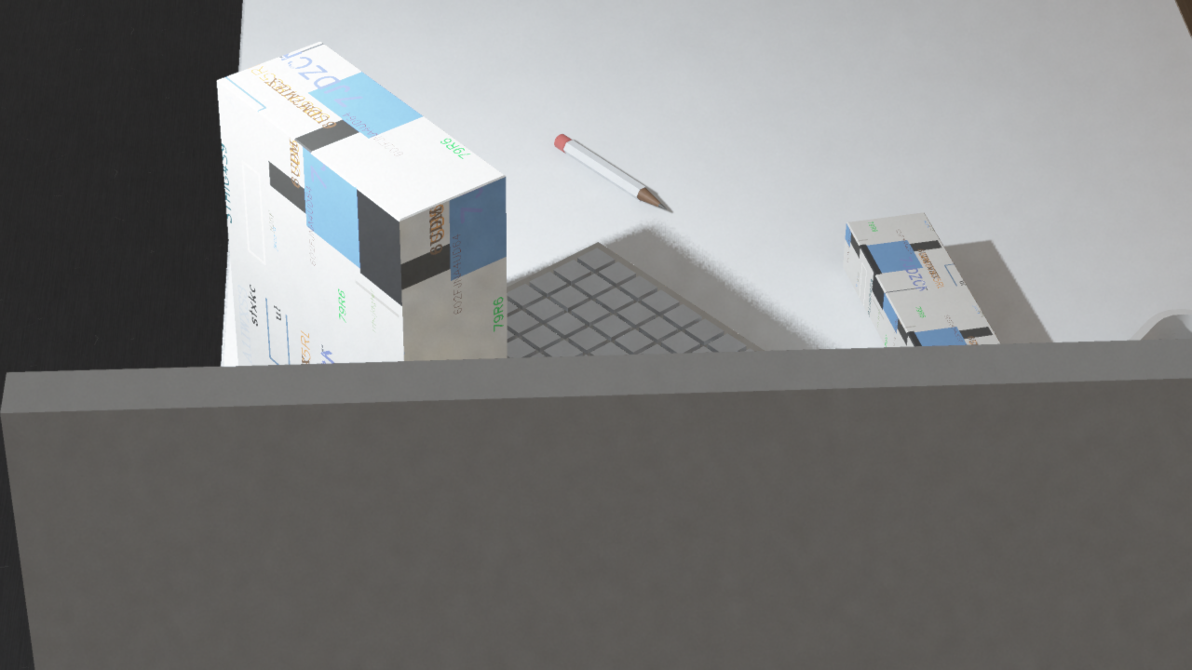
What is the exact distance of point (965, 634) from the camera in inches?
37.79

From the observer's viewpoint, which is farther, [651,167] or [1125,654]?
[651,167]

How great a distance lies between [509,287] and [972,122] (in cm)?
36.5

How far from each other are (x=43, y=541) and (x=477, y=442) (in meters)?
0.14

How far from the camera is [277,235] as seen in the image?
1588mm

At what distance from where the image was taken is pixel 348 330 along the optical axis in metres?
1.56

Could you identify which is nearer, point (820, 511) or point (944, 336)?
point (820, 511)

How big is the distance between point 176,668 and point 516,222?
91.5 centimetres

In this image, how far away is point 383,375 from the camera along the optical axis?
0.90m

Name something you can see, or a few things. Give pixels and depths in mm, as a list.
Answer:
- box (356, 222): 1511 mm

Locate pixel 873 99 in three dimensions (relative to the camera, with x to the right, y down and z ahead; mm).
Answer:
(183, -156, 1962)

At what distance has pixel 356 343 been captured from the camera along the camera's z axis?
1.56 m

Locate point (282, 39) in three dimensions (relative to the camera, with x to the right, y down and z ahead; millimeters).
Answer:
(-213, -201, 2013)

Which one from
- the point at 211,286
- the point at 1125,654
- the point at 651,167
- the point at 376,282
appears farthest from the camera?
the point at 211,286

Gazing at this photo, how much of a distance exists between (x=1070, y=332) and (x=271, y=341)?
47.4 centimetres

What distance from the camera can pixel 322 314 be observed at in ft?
5.18

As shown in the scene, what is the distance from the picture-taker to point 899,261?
1752 mm

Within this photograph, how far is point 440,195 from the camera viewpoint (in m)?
1.49
